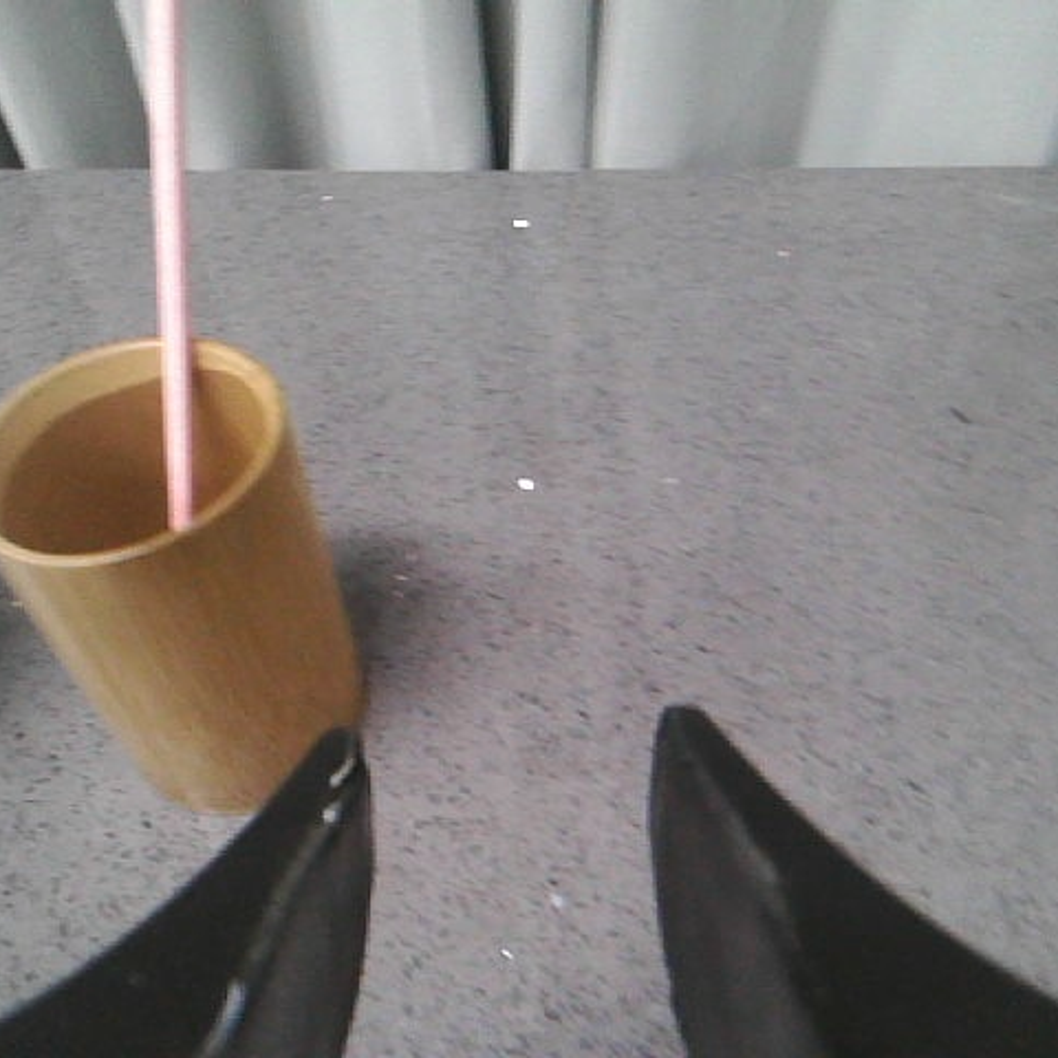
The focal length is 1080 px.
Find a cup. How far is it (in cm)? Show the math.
Position in the image: (203, 633)
Opposite edges: (57, 651), (305, 484)
Size in the image = sqrt((305 - 57)^2 + (651 - 484)^2) = 299 px
Physical size ≈ 7.6 cm
Depth = focal length * physical size / size in the image = 1080 * 7.6 / 299 = 27.5 cm
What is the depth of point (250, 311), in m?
0.519
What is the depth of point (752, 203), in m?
0.556
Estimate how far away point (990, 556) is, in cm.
39.7
